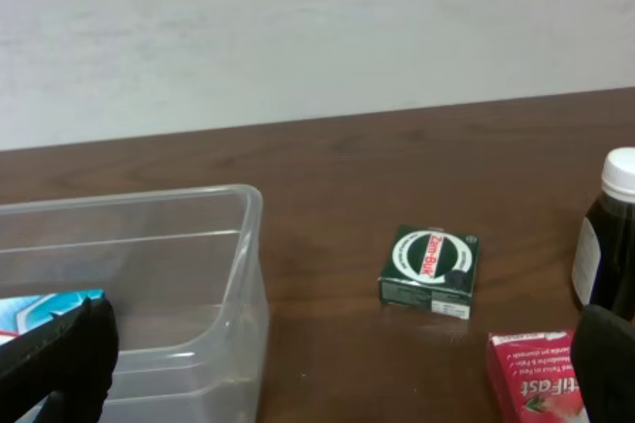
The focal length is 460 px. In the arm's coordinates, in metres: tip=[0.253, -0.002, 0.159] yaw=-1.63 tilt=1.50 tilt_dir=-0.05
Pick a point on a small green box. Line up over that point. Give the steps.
Small green box: at (431, 264)
Where the gripper would land: below the image
Offset right in the image ≈ 0.041 m
Offset up in the image ≈ 0.185 m
Image right, in the arm's axes = (cos(yaw), sin(yaw)) = (cos(-1.63), sin(-1.63)) = (-0.059, -0.998)
Image up, in the arm's axes = (-sin(yaw), cos(yaw)) = (0.998, -0.059)
Move = offset right × image right + offset up × image up = 0.041 × (-0.059, -0.998) + 0.185 × (0.998, -0.059) = (0.182, -0.052) m
Target = tip + move = (0.253, -0.002) + (0.182, -0.052) = (0.435, -0.054) m
Distance to move = √(0.182² + (-0.052)²) = 0.189 m
Lined up to begin with (within 0.02 m)? 0.189 ≥ 0.02, so no
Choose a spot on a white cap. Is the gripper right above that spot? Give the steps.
White cap: at (634, 175)
Where the gripper would land: below the image
Offset right in the image ≈ 0.148 m
Offset up in the image ≈ 0.150 m
Image right, in the arm's axes = (cos(yaw), sin(yaw)) = (cos(-1.63), sin(-1.63)) = (-0.059, -0.998)
Image up, in the arm's axes = (-sin(yaw), cos(yaw)) = (0.998, -0.059)
Move = offset right × image right + offset up × image up = 0.148 × (-0.059, -0.998) + 0.150 × (0.998, -0.059) = (0.141, -0.157) m
Target = tip + move = (0.253, -0.002) + (0.141, -0.157) = (0.394, -0.159) m
Distance to move = √(0.141² + (-0.157)²) = 0.211 m
Lined up (within 0.02 m)? 0.211 ≥ 0.02, so no
